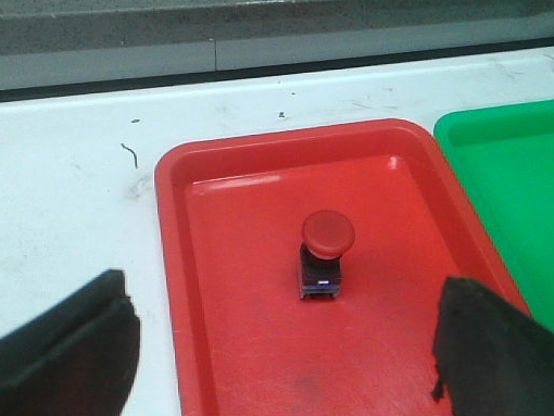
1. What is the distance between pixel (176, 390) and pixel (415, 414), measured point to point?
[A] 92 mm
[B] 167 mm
B
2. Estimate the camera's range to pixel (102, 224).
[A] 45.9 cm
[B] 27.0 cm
A
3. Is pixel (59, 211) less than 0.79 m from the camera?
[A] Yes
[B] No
A
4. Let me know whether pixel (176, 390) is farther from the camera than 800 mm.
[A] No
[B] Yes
A
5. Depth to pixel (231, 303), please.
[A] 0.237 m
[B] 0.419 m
B
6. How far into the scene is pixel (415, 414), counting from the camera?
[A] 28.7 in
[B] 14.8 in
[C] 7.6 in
B
